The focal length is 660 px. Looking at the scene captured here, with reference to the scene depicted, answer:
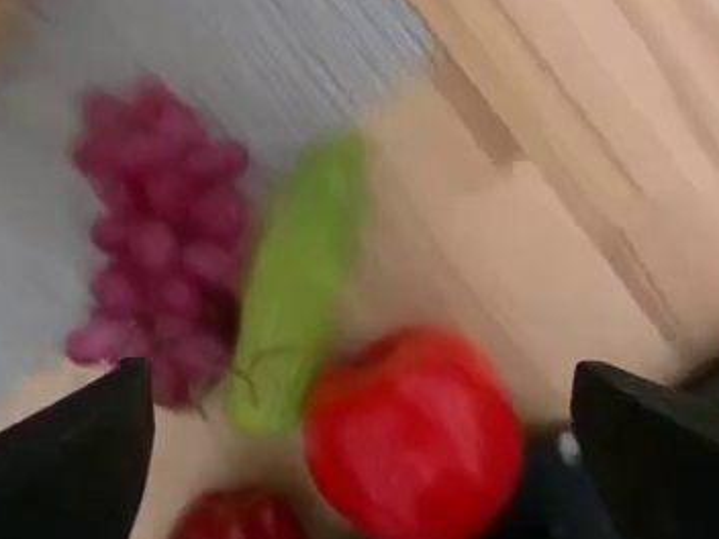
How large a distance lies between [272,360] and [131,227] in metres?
0.07

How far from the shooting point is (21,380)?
0.29 m

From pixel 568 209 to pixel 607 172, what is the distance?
22mm

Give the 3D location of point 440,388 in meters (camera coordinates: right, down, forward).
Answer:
(0.027, 0.041, 0.227)

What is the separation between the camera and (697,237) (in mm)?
287

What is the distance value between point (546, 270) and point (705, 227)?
6.7 centimetres

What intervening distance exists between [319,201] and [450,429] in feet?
0.31

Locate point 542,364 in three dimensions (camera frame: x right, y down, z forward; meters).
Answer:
(0.078, 0.041, 0.292)

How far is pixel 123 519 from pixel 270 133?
21.2 centimetres

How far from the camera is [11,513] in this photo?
6.2 centimetres

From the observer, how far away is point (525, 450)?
10.79 inches

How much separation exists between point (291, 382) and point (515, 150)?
13.4 centimetres

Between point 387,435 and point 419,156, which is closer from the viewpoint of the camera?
point 387,435

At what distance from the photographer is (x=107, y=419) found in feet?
0.27

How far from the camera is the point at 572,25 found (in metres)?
0.28

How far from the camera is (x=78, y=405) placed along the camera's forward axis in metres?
0.08

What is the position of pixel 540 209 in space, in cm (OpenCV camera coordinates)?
(7.5, -2.5, 28.5)

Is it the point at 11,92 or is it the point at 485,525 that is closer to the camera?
the point at 485,525

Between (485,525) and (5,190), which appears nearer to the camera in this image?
(485,525)

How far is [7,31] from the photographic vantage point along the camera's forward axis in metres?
0.28

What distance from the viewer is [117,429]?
3.38 inches
